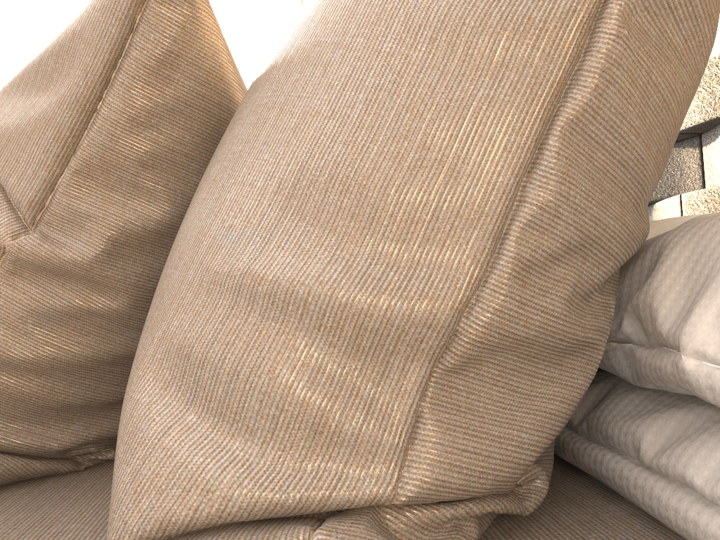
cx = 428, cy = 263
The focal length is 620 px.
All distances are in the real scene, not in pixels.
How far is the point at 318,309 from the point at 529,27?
17 centimetres

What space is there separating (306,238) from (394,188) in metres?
0.05

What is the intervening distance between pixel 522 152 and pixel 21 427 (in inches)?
18.3

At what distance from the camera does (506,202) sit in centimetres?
30

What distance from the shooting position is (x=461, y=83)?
31cm

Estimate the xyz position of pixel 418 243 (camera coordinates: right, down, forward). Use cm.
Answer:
(0, -1, 30)

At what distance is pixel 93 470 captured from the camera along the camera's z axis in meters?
0.55

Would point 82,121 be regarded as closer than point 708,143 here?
Yes

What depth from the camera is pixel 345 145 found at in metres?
0.31

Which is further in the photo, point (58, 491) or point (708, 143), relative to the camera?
point (708, 143)

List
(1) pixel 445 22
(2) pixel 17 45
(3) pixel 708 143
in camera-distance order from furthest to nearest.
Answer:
(2) pixel 17 45
(3) pixel 708 143
(1) pixel 445 22

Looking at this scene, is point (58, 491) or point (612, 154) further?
point (58, 491)

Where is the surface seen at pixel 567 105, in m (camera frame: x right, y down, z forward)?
(0.07, -0.08, 0.30)

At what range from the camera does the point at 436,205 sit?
30 cm

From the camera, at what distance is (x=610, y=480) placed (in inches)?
15.1

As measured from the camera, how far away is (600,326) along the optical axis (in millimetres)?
358

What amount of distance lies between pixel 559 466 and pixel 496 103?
30 centimetres

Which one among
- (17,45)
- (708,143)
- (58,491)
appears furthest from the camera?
(17,45)

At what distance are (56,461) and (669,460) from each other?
1.61 feet

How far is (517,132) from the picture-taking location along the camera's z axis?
30 centimetres

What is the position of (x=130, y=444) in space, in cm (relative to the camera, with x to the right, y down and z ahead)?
(-14, 9, 30)

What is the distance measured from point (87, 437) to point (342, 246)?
0.37 meters

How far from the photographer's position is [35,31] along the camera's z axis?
2872 mm
